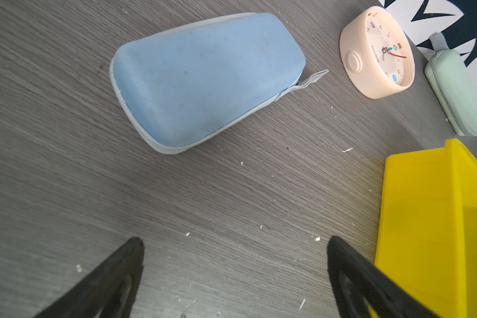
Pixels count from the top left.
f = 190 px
[INFO] the bin at <426, 213> horizontal offset from tool tip: Right: 21 centimeters.
[INFO] fingers to the blue oblong case at <204, 79> forward along the gripper's pointing direction: 8 centimeters.
[INFO] the blue oblong case at <204, 79> side relative to gripper (left/right): Left.
[INFO] the bin at <426, 213> distance to camera: 21 centimeters.
